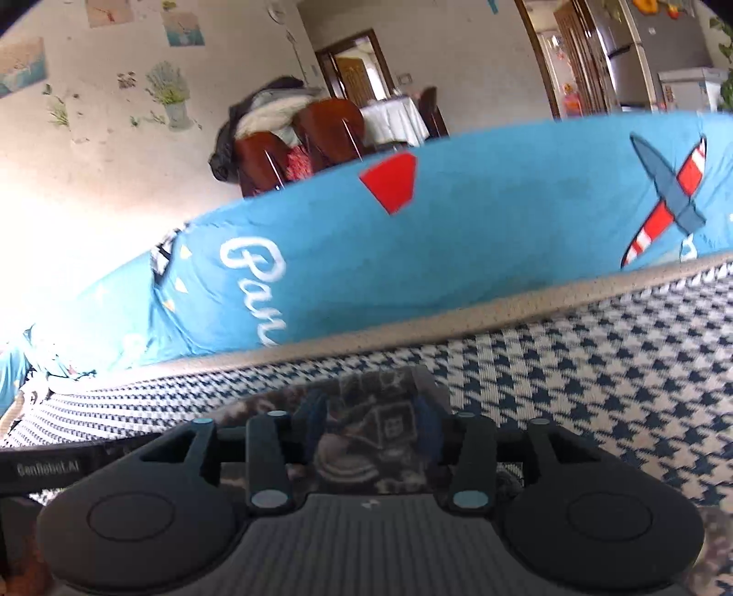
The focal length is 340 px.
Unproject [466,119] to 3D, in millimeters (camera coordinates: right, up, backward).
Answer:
(1001, 2060, -2980)

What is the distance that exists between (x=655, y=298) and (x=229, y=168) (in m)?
1.79

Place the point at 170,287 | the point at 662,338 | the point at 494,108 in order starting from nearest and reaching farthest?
the point at 662,338, the point at 170,287, the point at 494,108

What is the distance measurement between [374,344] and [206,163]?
1.73m

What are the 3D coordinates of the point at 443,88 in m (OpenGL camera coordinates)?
(0.773, 2.400, -2.896)

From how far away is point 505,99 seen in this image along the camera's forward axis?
274.3cm

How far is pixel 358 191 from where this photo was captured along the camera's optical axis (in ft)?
1.05

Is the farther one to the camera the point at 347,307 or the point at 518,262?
the point at 347,307

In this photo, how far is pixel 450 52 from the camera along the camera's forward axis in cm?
263.5

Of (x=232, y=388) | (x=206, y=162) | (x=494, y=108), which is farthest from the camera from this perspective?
(x=494, y=108)

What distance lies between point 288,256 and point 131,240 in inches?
50.76

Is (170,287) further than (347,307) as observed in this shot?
Yes

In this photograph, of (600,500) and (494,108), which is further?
(494,108)

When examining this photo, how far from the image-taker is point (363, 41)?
2846 mm

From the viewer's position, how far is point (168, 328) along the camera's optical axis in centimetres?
42.5

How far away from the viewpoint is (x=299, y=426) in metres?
0.09

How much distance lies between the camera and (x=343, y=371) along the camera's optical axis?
306 millimetres

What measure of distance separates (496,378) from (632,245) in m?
0.20

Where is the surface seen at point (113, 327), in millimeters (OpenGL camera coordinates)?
(-435, -10, -469)

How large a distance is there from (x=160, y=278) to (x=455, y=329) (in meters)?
0.39

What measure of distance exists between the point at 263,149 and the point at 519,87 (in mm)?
2800

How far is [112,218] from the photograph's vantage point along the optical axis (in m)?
1.10

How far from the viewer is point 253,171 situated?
1.54m
